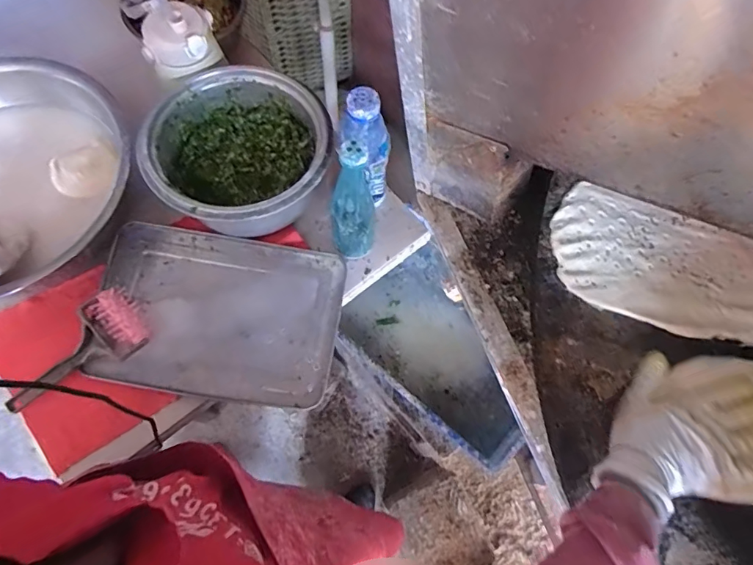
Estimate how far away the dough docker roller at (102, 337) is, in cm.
63.0
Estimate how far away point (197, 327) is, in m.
0.66
